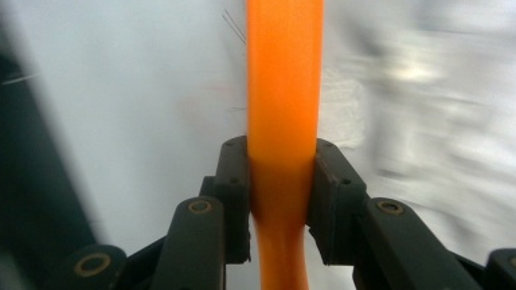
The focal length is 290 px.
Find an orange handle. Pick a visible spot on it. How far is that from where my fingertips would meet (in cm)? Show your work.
Where the fingertips would meet: at (273, 161), depth ≈ 11.2 cm
Orange handle: at (284, 6), depth ≈ 7.8 cm
Ahead = object depth − fingertip depth = 7.8 − 11.2 = -3.4 cm
Right of the fingertips ≈ 0.0 cm
Down from the fingertips ≈ -4.4 cm
Distance = √(ahead² + right² + down²) = √((-3.4)² + 0.0² + (-4.4)²) = 5.6 cm
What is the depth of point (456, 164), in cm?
14.1
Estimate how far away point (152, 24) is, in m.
0.169
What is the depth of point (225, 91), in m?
0.162
